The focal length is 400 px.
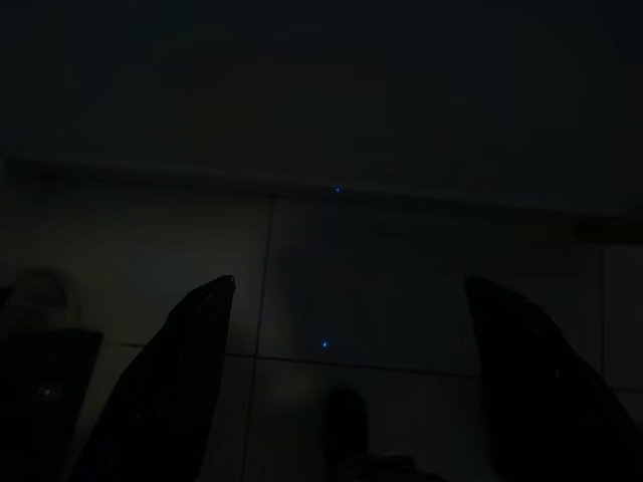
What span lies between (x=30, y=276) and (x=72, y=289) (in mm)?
67

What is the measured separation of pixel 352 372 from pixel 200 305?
1.848 ft

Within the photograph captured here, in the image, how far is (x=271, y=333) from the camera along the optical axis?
624 mm

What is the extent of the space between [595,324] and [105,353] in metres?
0.782

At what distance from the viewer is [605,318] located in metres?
0.648

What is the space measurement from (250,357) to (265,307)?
0.079 meters

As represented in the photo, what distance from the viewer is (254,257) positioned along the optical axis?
0.641 metres

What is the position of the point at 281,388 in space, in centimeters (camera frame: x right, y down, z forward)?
(-6.0, 22.2, 61.4)

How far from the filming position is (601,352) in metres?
0.640

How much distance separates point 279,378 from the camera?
2.019ft

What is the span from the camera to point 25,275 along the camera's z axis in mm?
627

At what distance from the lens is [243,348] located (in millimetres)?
621

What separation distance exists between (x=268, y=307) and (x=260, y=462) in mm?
231

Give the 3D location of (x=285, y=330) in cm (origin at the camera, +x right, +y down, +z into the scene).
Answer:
(-5.5, 13.7, 62.5)

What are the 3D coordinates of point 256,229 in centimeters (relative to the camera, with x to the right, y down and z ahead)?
(-10.3, -2.1, 64.5)

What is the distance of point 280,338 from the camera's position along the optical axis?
2.044ft

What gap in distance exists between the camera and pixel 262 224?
25.38 inches

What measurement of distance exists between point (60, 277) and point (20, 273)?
0.059 meters
